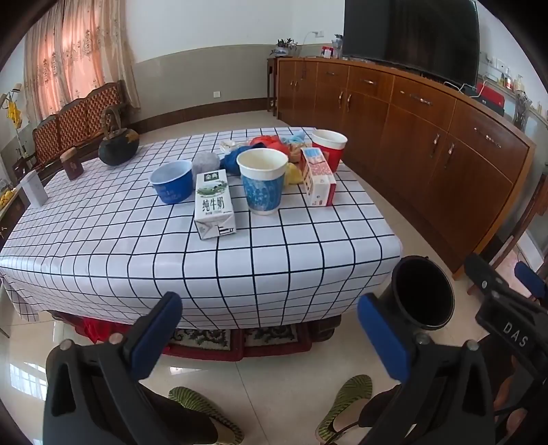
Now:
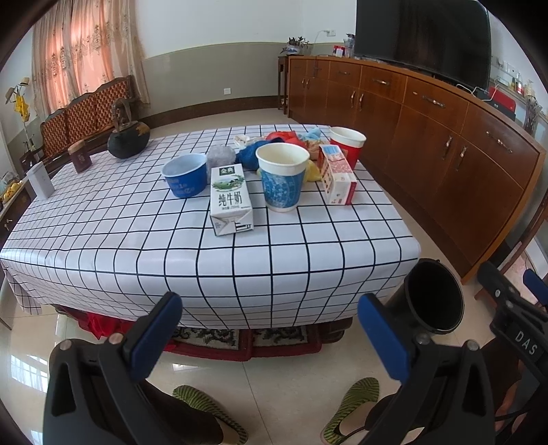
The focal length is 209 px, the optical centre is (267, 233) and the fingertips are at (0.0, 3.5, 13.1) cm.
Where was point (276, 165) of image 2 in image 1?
[256, 170]
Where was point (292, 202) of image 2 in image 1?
[273, 205]
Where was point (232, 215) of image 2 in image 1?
[214, 220]
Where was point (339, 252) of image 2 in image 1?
[318, 252]
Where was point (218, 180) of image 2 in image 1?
[202, 186]
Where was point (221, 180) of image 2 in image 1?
[205, 186]
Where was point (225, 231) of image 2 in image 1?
[209, 235]
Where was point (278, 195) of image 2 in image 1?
[259, 199]
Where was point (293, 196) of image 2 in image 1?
[273, 199]
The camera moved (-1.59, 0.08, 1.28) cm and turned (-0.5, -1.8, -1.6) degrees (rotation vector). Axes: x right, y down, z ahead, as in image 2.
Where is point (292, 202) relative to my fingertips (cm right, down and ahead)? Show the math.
Match in image 1: (273, 205)
Lens distortion: small
Corrected for the turn = (273, 205) rotated by (0.5, 1.8, 1.6) degrees = (280, 203)
Parallax in x = 280 - 292 = -12 px
Pixels from centre = 280 - 267 = 13 px
Depth = (focal length · move right - pixels from centre · move ahead) / parallax = (209 · (-1.59) - 13 · 1.28) / (-12) = (-332.31 - 16.64) / (-12) = -348.95 / (-12) = 29.1 cm
Right of the camera = (x - centre x) · depth / focal length = (292 - 267) · 29.1 / 209 = 3.5 cm
Down from the camera = (y - centre y) · depth / focal length = (202 - 233) · 29.1 / 209 = -4.3 cm
From the fingertips = (right, down, depth) - fingertips = (3.5, -4.3, 29.1) - (0.0, 3.5, 13.1) = (3.5, -7.8, 16.0) cm
If I closed now, would that point be between the fingertips? no
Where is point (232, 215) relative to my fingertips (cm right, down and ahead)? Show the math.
Match in image 1: (214, 220)
Lens distortion: small
Corrected for the turn = (214, 220) rotated by (0.5, 1.8, 1.6) degrees = (221, 217)
Parallax in x = 221 - 232 = -11 px
Pixels from centre = 221 - 267 = -46 px
Depth = (focal length · move right - pixels from centre · move ahead) / parallax = (209 · (-1.59) - (-46) · 1.28) / (-11) = (-332.31 - (-58.88)) / (-11) = -273.43 / (-11) = 24.9 cm
Right of the camera = (x - centre x) · depth / focal length = (232 - 267) · 24.9 / 209 = -4.2 cm
Down from the camera = (y - centre y) · depth / focal length = (215 - 233) · 24.9 / 209 = -2.1 cm
From the fingertips = (right, down, depth) - fingertips = (-4.2, -2.1, 24.9) - (0.0, 3.5, 13.1) = (-4.2, -5.6, 11.8) cm
If I closed now, would that point be between the fingertips? no
